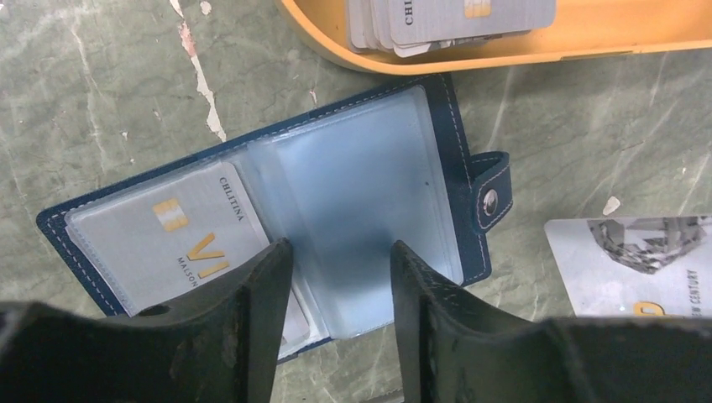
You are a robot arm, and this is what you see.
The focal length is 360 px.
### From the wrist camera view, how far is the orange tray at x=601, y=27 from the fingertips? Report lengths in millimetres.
139 millimeters

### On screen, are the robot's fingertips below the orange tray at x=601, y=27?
yes

